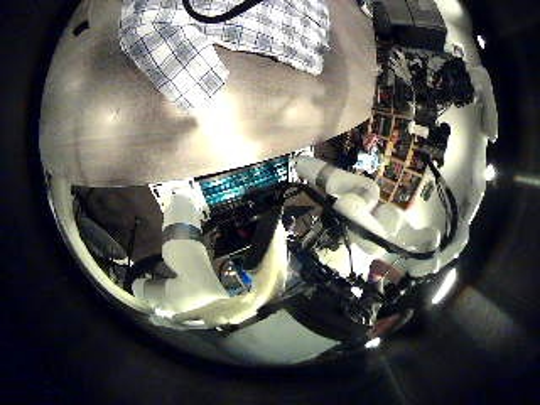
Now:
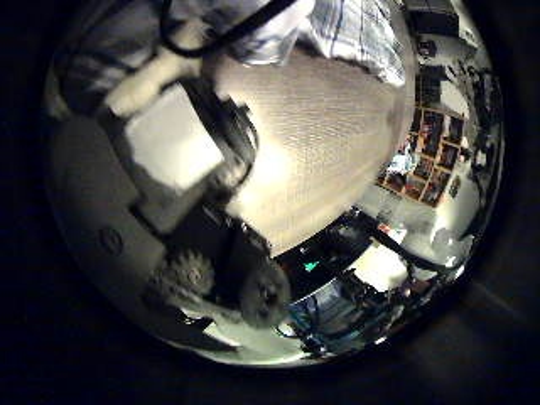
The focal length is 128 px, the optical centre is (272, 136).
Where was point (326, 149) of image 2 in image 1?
[243, 96]
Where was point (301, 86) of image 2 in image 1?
[228, 65]
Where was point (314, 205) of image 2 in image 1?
[239, 131]
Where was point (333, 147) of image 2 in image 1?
[248, 97]
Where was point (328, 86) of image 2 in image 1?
[244, 66]
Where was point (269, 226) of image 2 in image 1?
[209, 134]
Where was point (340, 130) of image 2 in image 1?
[253, 89]
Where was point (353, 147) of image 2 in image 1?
[266, 103]
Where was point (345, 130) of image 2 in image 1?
[257, 90]
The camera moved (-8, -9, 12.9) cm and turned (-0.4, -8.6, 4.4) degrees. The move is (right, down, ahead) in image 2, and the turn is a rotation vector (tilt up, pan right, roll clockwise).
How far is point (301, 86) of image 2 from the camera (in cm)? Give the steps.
Same point in image 1: (228, 65)
Lens distortion: too large to triangulate
Depth by eye: about 9.2 cm
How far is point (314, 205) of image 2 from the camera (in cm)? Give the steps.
Same point in image 1: (239, 131)
Lens distortion: too large to triangulate
Depth by eye: about 13.8 cm
